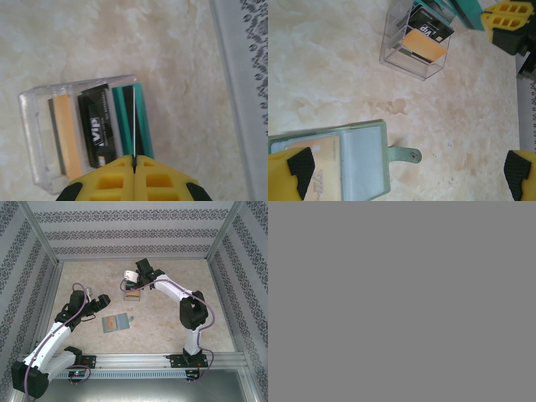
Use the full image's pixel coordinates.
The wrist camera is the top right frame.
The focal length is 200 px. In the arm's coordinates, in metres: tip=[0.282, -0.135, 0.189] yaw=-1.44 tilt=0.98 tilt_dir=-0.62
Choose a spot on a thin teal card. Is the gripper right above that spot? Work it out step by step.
Thin teal card: at (463, 10)
Going straight down, the gripper lands at: (297, 139)
Error right in the image ≈ 0.166 m
Error up in the image ≈ 0.179 m
Image right, in the arm's axes = (cos(yaw), sin(yaw)) = (cos(-1.44), sin(-1.44)) = (0.130, -0.991)
Image up, in the arm's axes = (-sin(yaw), cos(yaw)) = (0.991, 0.130)
Move = error right · image right + error up · image up = 0.166 · (0.130, -0.991) + 0.179 · (0.991, 0.130) = (0.199, -0.141) m
Goal = tip + move = (0.282, -0.135) + (0.199, -0.141) = (0.481, -0.276) m
Length of the move = √(0.199² + (-0.141)²) = 0.244 m
Lined up (within 0.02 m)? 0.244 ≥ 0.02, so no
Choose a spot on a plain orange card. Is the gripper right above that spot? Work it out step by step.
Plain orange card: at (423, 48)
Going straight down, the gripper lands at: (297, 139)
Error right in the image ≈ 0.165 m
Error up in the image ≈ 0.142 m
Image right, in the arm's axes = (cos(yaw), sin(yaw)) = (cos(-1.44), sin(-1.44)) = (0.130, -0.991)
Image up, in the arm's axes = (-sin(yaw), cos(yaw)) = (0.991, 0.130)
Move = error right · image right + error up · image up = 0.165 · (0.130, -0.991) + 0.142 · (0.991, 0.130) = (0.162, -0.145) m
Goal = tip + move = (0.282, -0.135) + (0.162, -0.145) = (0.444, -0.280) m
Length of the move = √(0.162² + (-0.145)²) = 0.217 m
Lined up (within 0.02 m)? 0.217 ≥ 0.02, so no
